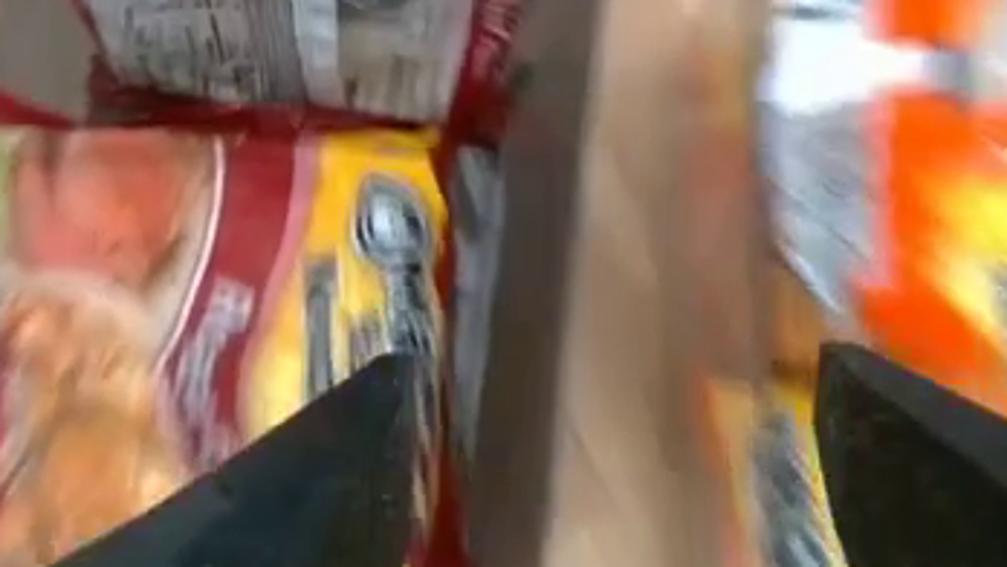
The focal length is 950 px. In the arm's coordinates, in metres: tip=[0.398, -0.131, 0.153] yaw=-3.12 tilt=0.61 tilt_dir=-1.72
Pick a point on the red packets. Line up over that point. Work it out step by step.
Red packets: at (218, 337)
Where the gripper would land: (487, 452)
Error right in the image ≈ -0.064 m
Error up in the image ≈ 0.020 m
Image right, in the arm's axes = (cos(yaw), sin(yaw)) = (cos(-3.12), sin(-3.12)) = (-1.000, -0.022)
Image up, in the arm's axes = (-sin(yaw), cos(yaw)) = (0.022, -1.000)
Move = error right × image right + error up × image up = -0.064 × (-1.000, -0.022) + 0.020 × (0.022, -1.000) = (0.064, -0.019) m
Target = tip + move = (0.398, -0.131) + (0.064, -0.019) = (0.462, -0.150) m
Length of the move = √(0.064² + (-0.019)²) = 0.067 m
Already lined up (within 0.02 m)? 0.067 ≥ 0.02, so no
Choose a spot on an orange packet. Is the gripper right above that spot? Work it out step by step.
Orange packet: at (982, 166)
Where the gripper would land: (487, 452)
Error right in the image ≈ 0.083 m
Error up in the image ≈ 0.049 m
Image right, in the arm's axes = (cos(yaw), sin(yaw)) = (cos(-3.12), sin(-3.12)) = (-1.000, -0.022)
Image up, in the arm's axes = (-sin(yaw), cos(yaw)) = (0.022, -1.000)
Move = error right × image right + error up × image up = 0.083 × (-1.000, -0.022) + 0.049 × (0.022, -1.000) = (-0.082, -0.051) m
Target = tip + move = (0.398, -0.131) + (-0.082, -0.051) = (0.316, -0.182) m
Length of the move = √((-0.082)² + (-0.051)²) = 0.097 m
Lined up (within 0.02 m)? 0.097 ≥ 0.02, so no
